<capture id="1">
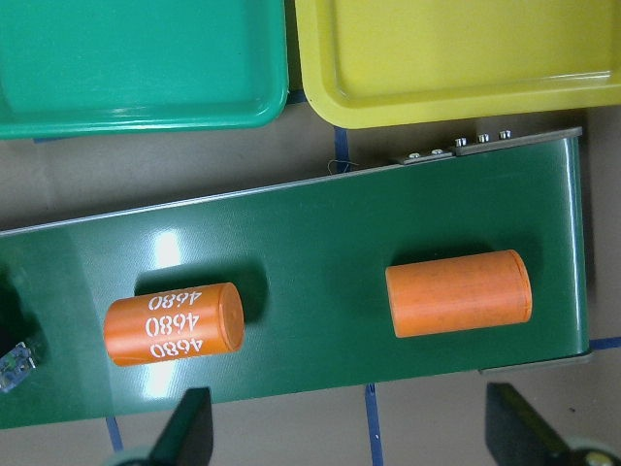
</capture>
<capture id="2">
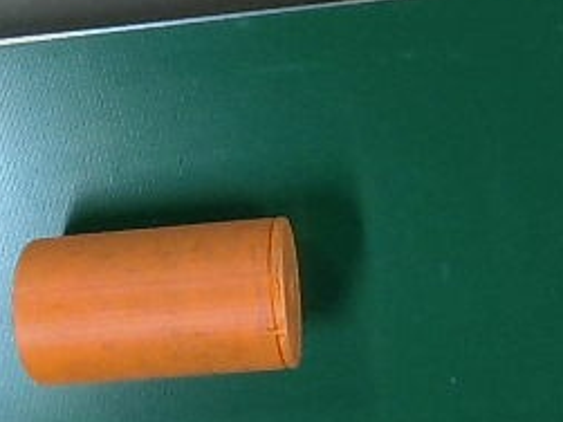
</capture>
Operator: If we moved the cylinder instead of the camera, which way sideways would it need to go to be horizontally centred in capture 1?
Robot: Left.
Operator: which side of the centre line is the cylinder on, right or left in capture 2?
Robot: Left.
